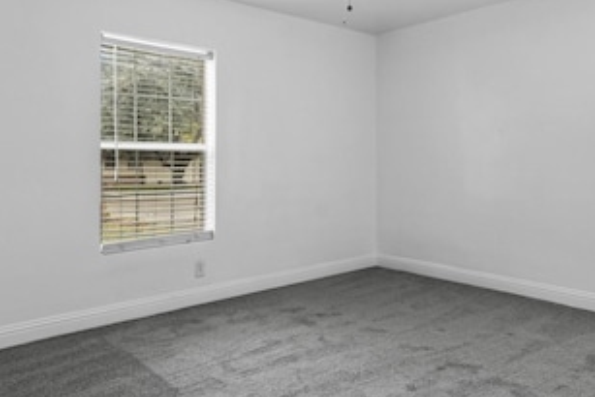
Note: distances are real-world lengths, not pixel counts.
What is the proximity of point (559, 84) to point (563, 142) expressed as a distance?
0.47 metres

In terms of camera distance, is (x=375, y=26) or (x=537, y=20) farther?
(x=375, y=26)

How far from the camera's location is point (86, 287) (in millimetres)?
3760

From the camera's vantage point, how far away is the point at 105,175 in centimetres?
385

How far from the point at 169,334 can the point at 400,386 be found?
1618 mm

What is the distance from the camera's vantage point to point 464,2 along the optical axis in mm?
4542

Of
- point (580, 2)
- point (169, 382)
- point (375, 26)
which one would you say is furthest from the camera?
point (375, 26)

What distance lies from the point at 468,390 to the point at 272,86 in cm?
304

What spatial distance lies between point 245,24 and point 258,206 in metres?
1.62

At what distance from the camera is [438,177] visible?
5192 mm

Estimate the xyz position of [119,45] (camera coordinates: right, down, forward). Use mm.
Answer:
(-1333, -1154, 3860)

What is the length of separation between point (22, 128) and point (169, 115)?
1.12 m

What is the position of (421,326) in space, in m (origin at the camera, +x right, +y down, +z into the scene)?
(0.88, 0.89, 3.84)

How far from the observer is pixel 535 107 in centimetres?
443

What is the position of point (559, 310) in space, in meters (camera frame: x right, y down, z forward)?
(2.01, 0.85, 4.18)

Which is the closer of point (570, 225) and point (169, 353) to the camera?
point (169, 353)

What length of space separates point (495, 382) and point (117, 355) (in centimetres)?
217

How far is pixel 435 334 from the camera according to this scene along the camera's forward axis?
12.1ft

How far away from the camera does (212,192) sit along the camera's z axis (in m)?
4.45

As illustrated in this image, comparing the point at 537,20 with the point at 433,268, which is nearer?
the point at 537,20

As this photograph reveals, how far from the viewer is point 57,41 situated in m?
3.49

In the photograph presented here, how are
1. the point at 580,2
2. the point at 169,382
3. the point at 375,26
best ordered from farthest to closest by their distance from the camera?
1. the point at 375,26
2. the point at 580,2
3. the point at 169,382

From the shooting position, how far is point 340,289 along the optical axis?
4857 mm
